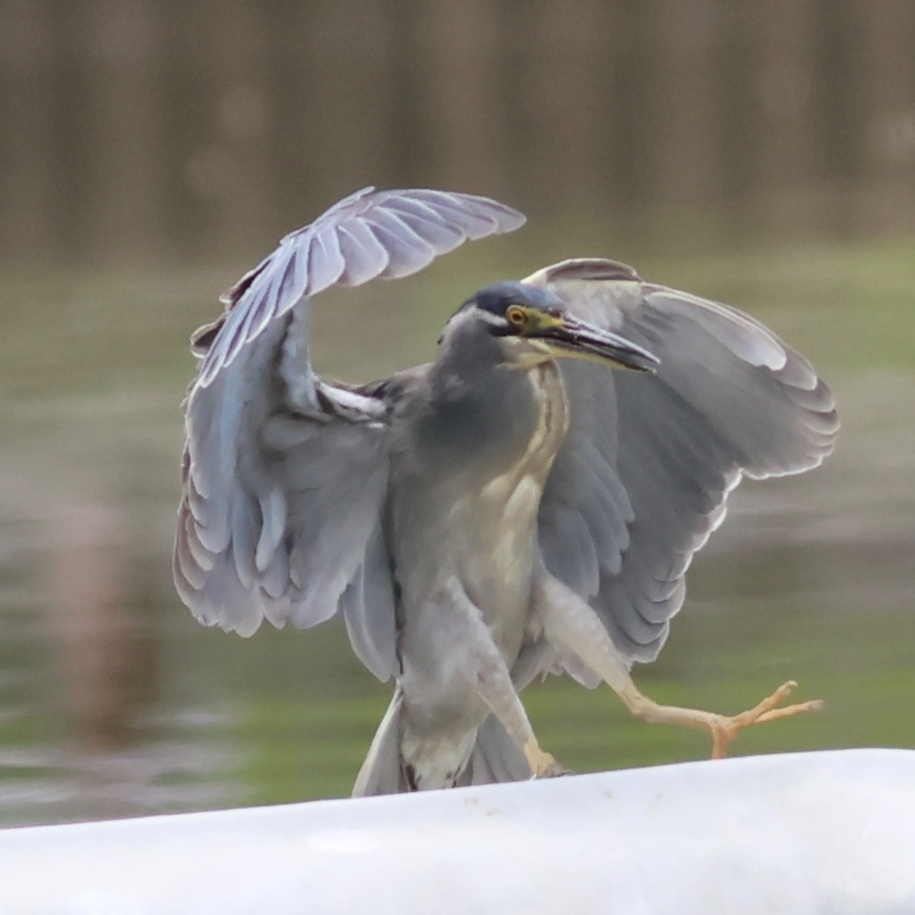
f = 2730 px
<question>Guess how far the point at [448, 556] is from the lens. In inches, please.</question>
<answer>54.0 in.</answer>
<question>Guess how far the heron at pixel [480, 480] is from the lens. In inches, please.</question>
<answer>53.6 in.</answer>
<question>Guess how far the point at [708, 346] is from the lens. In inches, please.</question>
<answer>55.6 in.</answer>
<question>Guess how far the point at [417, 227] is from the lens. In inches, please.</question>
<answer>50.4 in.</answer>
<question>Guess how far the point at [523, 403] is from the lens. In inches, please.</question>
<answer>53.1 in.</answer>
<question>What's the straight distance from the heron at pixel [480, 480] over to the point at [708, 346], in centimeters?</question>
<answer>14.6 cm.</answer>
